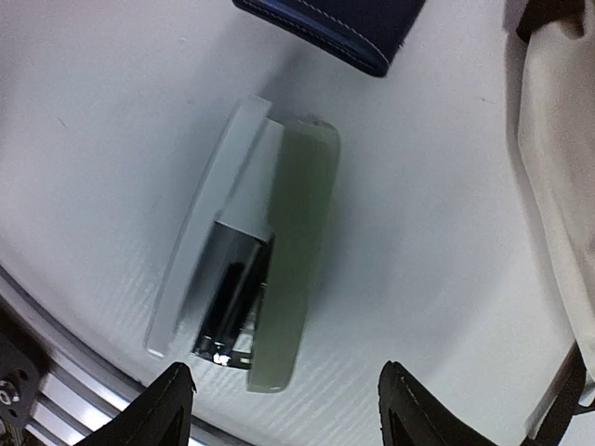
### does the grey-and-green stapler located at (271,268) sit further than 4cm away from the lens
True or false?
True.

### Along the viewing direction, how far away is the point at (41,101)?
11.5cm.

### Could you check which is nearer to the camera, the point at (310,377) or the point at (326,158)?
The point at (326,158).

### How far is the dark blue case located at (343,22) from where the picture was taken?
10.3cm.

